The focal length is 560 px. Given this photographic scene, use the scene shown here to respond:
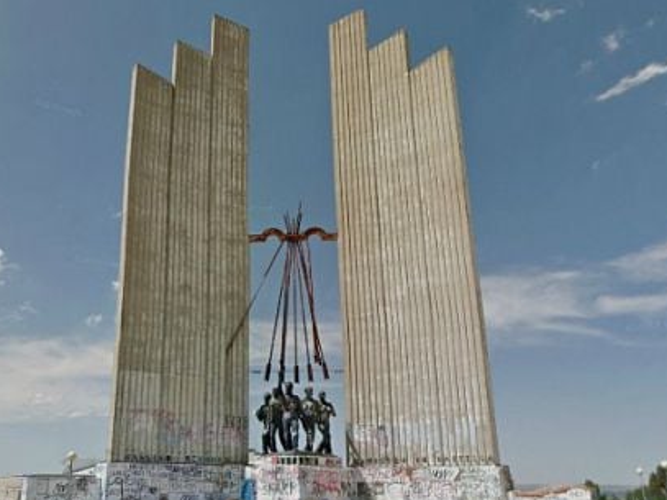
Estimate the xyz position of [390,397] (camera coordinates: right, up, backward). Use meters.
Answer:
(1.80, -4.70, -17.87)

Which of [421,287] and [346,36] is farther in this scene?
[346,36]

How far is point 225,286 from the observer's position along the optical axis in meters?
20.3

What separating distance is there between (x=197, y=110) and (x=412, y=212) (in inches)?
365

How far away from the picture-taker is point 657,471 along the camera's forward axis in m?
30.2

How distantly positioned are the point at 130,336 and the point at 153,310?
120 cm

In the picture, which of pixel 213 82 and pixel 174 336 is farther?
pixel 213 82

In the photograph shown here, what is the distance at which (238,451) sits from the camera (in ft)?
62.1

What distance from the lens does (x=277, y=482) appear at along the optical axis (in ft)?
54.4

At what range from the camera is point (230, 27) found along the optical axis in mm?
23734

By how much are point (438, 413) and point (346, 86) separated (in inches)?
496

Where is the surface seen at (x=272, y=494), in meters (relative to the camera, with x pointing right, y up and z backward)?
(-1.83, -7.32, -16.57)

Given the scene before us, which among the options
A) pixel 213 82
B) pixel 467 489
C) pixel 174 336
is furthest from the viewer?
pixel 213 82

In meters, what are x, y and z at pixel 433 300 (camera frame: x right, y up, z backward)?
(3.14, -1.62, -17.91)

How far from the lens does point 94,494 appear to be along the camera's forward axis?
15.5 meters

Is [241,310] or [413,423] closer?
[413,423]

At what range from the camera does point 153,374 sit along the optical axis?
58.1 feet

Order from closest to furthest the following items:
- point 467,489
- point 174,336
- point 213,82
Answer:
point 467,489, point 174,336, point 213,82

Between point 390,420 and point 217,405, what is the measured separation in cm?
594

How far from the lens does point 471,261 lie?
17.5m

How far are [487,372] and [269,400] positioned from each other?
735 centimetres

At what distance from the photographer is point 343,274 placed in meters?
19.8

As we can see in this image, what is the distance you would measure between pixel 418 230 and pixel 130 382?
1051cm
